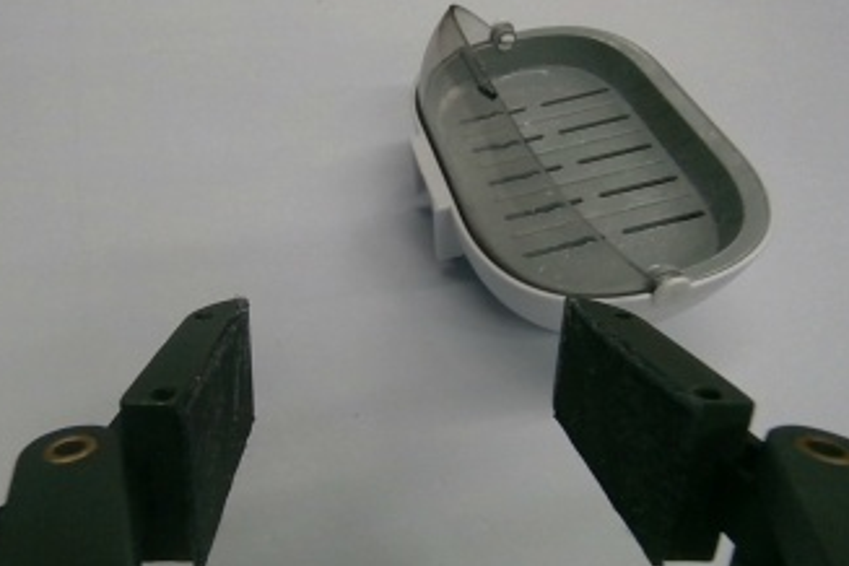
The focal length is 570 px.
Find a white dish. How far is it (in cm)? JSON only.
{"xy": [588, 172], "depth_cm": 18.6}
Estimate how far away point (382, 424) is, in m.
0.165
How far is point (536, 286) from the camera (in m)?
0.158
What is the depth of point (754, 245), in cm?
14.7
